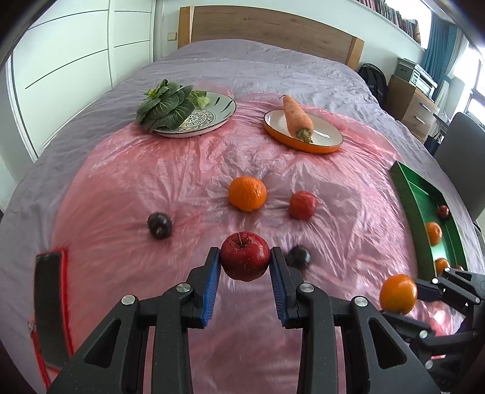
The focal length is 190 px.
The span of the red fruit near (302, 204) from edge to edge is 1.2 inches.
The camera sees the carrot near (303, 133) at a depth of 11.7 inches.
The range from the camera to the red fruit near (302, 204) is 8.1 inches.
